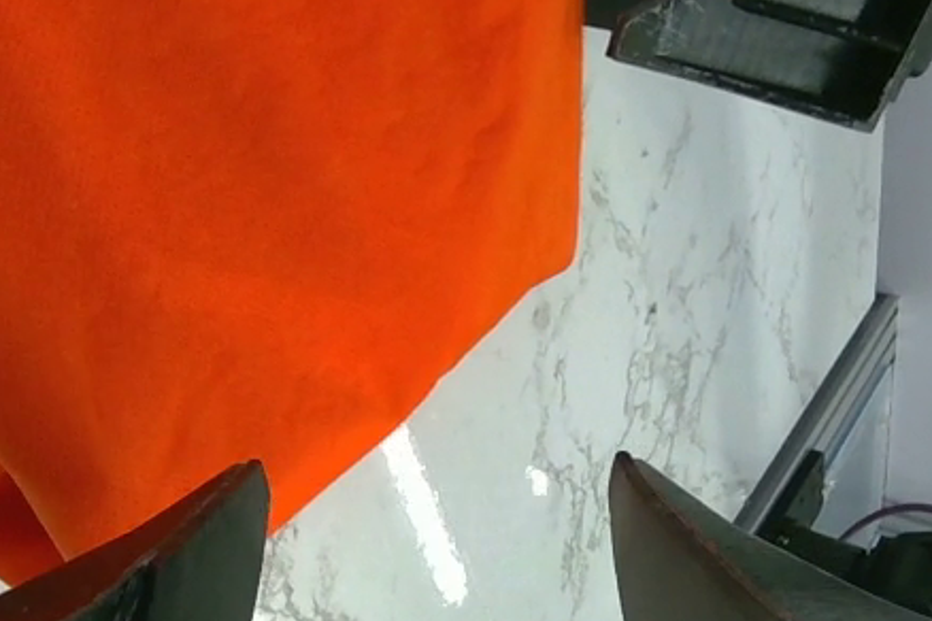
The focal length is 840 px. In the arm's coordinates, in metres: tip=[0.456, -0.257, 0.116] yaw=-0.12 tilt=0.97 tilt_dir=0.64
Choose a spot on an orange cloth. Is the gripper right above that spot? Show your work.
Orange cloth: at (158, 164)
Where the gripper would land: (228, 400)
Gap right in the picture ≈ -0.009 m
Gap up in the picture ≈ 0.053 m
Picture right, in the arm's axes = (cos(yaw), sin(yaw)) = (cos(-0.12), sin(-0.12)) = (0.993, -0.120)
Picture up, in the arm's axes = (-sin(yaw), cos(yaw)) = (0.120, 0.993)
Move = gap right × picture right + gap up × picture up = -0.009 × (0.993, -0.120) + 0.053 × (0.120, 0.993) = (-0.003, 0.054) m
Target = tip + move = (0.456, -0.257) + (-0.003, 0.054) = (0.453, -0.203) m
Length of the move = √((-0.003)² + 0.054²) = 0.054 m
Lined up (within 0.02 m)? 0.054 ≥ 0.02, so no
